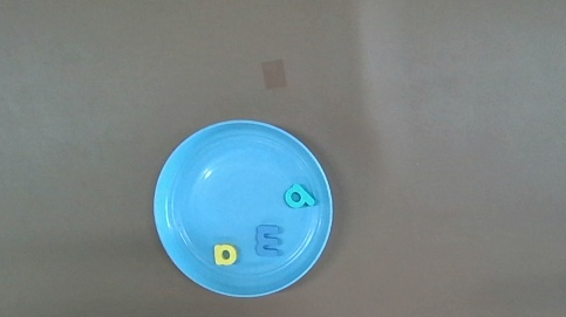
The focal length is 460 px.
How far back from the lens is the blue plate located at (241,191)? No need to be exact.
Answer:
Approx. 52 centimetres.
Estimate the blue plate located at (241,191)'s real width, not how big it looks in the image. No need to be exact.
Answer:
Approx. 20 centimetres.
